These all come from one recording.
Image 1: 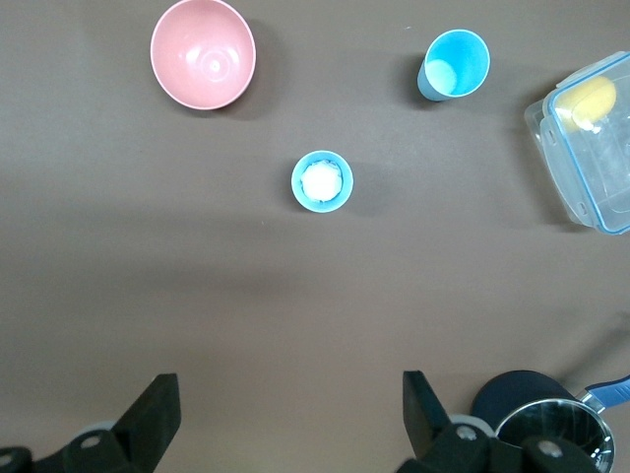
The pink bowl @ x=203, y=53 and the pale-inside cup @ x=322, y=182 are 23.9 centimetres apart.
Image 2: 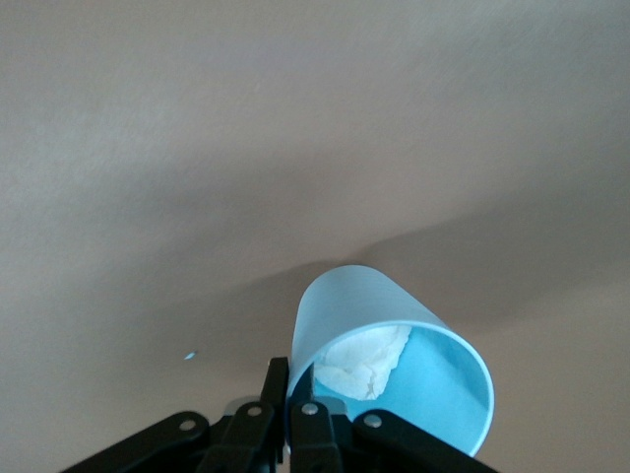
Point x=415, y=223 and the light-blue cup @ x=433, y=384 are 8.8 centimetres apart.
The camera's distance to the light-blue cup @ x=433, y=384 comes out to 17.0 centimetres.
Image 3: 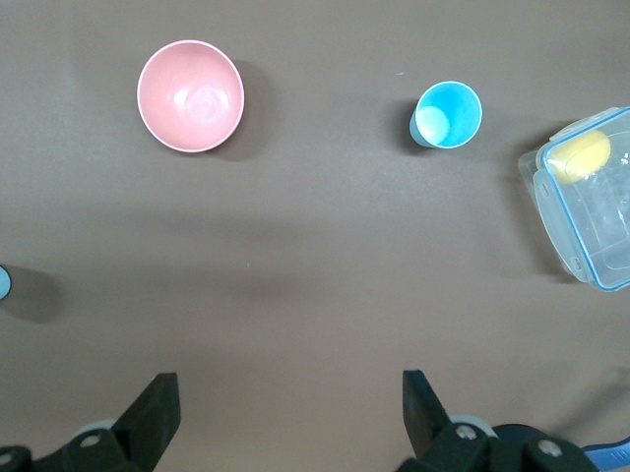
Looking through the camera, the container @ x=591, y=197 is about 46.9 centimetres away.
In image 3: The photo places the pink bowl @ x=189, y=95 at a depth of 50.7 centimetres.
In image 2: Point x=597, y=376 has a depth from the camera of 24.5 centimetres.
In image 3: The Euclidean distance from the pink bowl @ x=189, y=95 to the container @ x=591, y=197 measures 53.1 centimetres.
